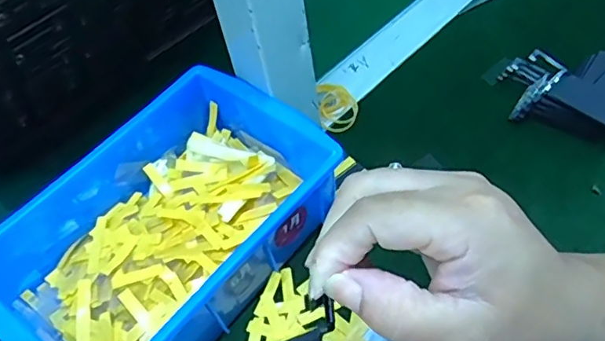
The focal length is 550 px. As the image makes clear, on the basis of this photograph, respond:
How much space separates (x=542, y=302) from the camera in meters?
0.185

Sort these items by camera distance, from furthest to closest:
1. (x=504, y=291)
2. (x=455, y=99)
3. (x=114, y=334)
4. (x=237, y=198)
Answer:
1. (x=455, y=99)
2. (x=237, y=198)
3. (x=114, y=334)
4. (x=504, y=291)

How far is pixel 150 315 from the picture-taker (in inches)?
13.07

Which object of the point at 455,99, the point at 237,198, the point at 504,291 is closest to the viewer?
the point at 504,291

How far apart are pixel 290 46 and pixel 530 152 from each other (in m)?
0.197

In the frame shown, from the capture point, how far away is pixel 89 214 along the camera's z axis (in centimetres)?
39.0

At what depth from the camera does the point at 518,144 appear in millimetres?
412

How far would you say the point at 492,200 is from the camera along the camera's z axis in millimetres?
185

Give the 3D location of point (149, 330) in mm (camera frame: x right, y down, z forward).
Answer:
(-89, 94, 330)

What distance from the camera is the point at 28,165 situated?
0.488 metres

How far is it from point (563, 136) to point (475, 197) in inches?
10.25

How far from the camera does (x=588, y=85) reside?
400 millimetres

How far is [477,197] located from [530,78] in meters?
0.289

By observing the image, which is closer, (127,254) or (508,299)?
(508,299)

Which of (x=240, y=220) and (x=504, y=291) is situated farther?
(x=240, y=220)

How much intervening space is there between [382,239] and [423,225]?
0.015 m

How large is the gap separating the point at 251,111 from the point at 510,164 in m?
0.195

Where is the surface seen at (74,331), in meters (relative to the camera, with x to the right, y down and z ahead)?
(-0.134, 0.096, 0.339)

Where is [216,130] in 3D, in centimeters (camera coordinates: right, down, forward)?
(-6.3, -2.9, 42.4)

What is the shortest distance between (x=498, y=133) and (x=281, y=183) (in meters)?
0.178

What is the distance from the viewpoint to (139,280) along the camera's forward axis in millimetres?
344

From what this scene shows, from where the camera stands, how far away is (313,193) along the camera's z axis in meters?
0.343

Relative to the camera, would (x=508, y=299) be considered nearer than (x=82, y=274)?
Yes
